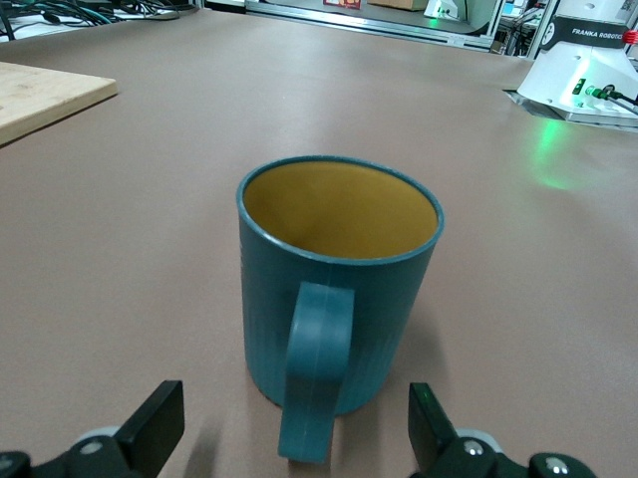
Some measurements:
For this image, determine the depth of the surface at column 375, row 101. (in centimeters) 62.9 centimeters
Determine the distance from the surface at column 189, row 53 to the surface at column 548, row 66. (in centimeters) 67.8 centimeters
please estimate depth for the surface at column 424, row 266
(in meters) 0.143 meters
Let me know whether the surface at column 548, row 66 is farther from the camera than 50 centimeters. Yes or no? Yes
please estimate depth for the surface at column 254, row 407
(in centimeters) 17.6 centimeters
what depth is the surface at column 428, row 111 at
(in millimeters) 615 millimeters
